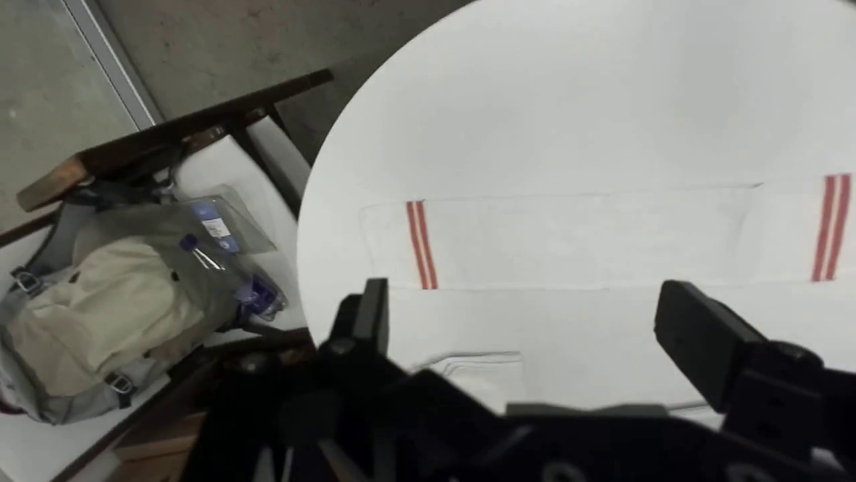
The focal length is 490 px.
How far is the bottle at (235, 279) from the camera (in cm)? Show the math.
Actual size: about 22.4 cm
Opposite edges: (182, 239), (278, 311)
Apparent size = sqrt((278 - 182)^2 + (311 - 239)^2) = 120 px
Distance = focal length * actual size / apparent size = 490 * 22.4 / 120 = 91.5 cm
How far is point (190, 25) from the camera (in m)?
1.485
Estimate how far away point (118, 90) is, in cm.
162.3
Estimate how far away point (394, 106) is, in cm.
65.1
